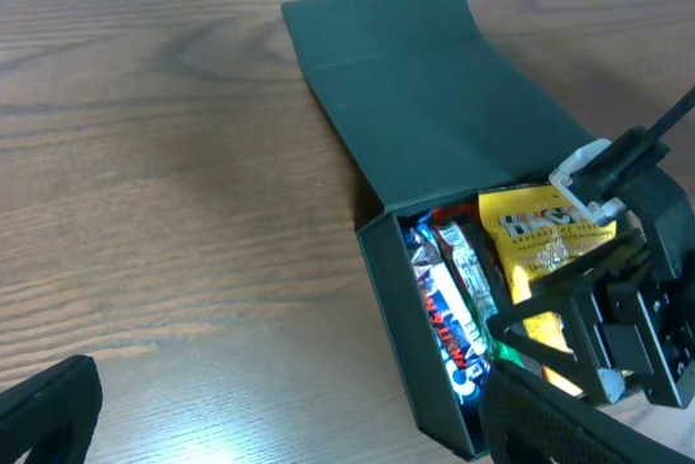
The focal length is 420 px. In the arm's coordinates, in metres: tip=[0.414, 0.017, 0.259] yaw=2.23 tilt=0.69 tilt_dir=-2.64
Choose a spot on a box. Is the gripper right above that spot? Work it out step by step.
Box: at (452, 128)
Where the gripper would land: (244, 340)
Error right in the image ≈ 0.168 m
Error up in the image ≈ 0.178 m
Image right, in the arm's axes = (cos(yaw), sin(yaw)) = (cos(2.23), sin(2.23)) = (-0.612, 0.790)
Image up, in the arm's axes = (-sin(yaw), cos(yaw)) = (-0.790, -0.612)
Move = error right × image right + error up × image up = 0.168 × (-0.612, 0.790) + 0.178 × (-0.790, -0.612) = (-0.243, 0.024) m
New position = tip + move = (0.414, 0.017) + (-0.243, 0.024) = (0.171, 0.041) m
Length of the move = √((-0.243)² + 0.024²) = 0.244 m
Lined up (within 0.02 m)? 0.244 ≥ 0.02, so no
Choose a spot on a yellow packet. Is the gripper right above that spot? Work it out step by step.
Yellow packet: at (543, 233)
Where the gripper would land: (244, 340)
Error right in the image ≈ 0.226 m
Error up in the image ≈ 0.084 m
Image right, in the arm's axes = (cos(yaw), sin(yaw)) = (cos(2.23), sin(2.23)) = (-0.612, 0.790)
Image up, in the arm's axes = (-sin(yaw), cos(yaw)) = (-0.790, -0.612)
Move = error right × image right + error up × image up = 0.226 × (-0.612, 0.790) + 0.084 × (-0.790, -0.612) = (-0.205, 0.127) m
New position = tip + move = (0.414, 0.017) + (-0.205, 0.127) = (0.209, 0.144) m
Length of the move = √((-0.205)² + 0.127²) = 0.241 m
Lined up (within 0.02 m)? 0.241 ≥ 0.02, so no
